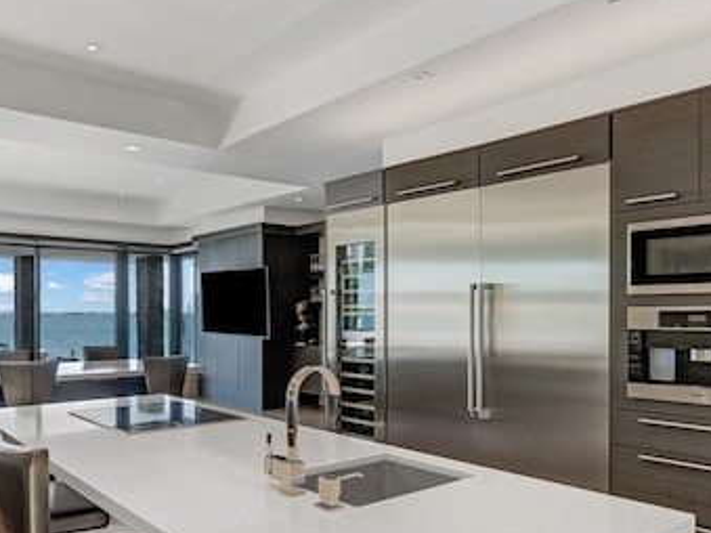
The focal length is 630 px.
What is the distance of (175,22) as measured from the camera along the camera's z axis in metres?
3.19

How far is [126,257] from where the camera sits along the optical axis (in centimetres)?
932

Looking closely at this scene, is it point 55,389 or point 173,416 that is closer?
point 173,416

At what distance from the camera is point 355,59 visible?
3.57 metres

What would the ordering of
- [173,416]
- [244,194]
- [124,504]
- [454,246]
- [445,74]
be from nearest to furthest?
[124,504] < [173,416] < [445,74] < [454,246] < [244,194]

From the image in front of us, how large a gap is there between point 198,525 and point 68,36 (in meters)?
2.91

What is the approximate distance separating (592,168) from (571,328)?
84 centimetres

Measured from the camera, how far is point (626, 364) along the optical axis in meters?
3.38

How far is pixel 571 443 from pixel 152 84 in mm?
3279

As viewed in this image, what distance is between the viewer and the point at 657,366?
3.30 metres

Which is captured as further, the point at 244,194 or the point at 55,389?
the point at 244,194

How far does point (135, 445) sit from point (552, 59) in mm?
2698

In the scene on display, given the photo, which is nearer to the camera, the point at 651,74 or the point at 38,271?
the point at 651,74

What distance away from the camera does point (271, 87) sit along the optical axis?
4113 millimetres

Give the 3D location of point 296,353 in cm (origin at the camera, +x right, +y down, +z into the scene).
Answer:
(-81, 116, 823)

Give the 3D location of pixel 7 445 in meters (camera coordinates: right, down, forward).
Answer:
(-0.87, 0.45, 1.42)

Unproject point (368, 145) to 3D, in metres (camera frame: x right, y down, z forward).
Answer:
(0.06, -0.86, 4.70)

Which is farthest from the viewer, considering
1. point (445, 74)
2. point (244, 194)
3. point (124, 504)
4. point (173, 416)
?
point (244, 194)

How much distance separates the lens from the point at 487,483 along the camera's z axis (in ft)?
5.92

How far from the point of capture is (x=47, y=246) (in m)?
8.35

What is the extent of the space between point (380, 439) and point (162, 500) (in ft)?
11.0

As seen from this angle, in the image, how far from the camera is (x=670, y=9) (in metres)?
2.96

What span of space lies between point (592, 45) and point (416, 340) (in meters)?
2.03
